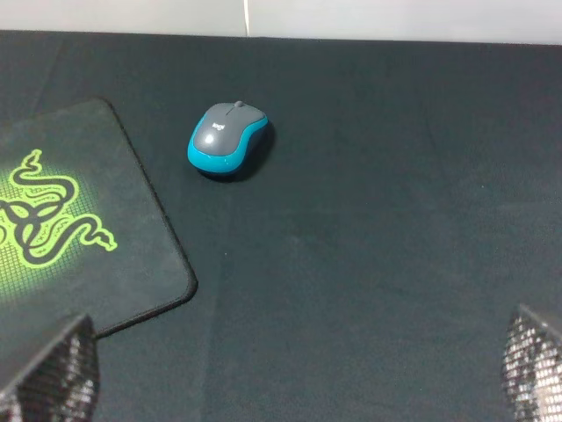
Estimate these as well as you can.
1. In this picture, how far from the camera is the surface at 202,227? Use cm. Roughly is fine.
47
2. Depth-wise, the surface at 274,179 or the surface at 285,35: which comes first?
surface at 274,179
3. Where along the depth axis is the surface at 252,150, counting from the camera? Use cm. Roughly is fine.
53
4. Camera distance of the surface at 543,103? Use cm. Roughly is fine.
57
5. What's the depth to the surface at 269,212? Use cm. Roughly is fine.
48
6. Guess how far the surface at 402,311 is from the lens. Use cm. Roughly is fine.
41
